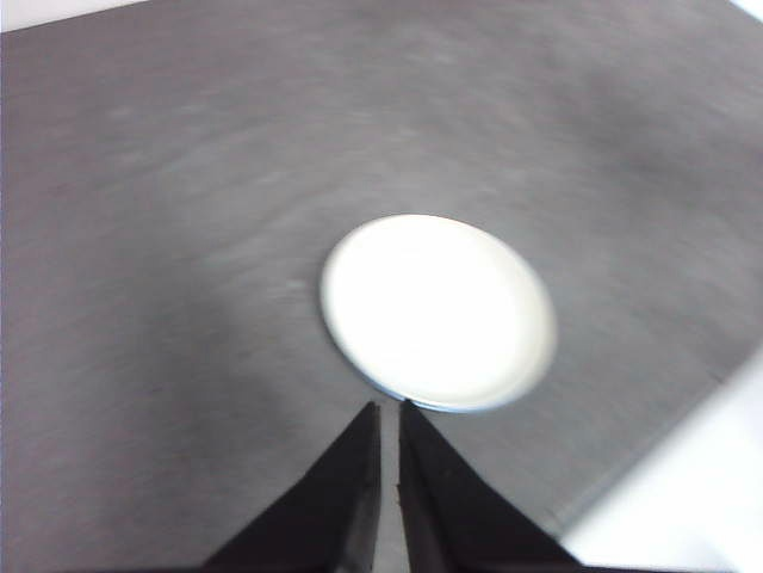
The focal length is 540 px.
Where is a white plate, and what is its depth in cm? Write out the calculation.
Location: (438, 310)
Endpoints: (321, 272), (552, 354)
Size in pixels = sqrt((552 - 321)^2 + (354 - 272)^2) = 245 px
Real size ≈ 23.0 cm
Distance from the camera = focal length * real size / size in pixels = 540 * 23.0 / 245 = 50.7 cm
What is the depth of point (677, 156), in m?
0.67
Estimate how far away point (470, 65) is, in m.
0.73
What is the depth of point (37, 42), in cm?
65.6
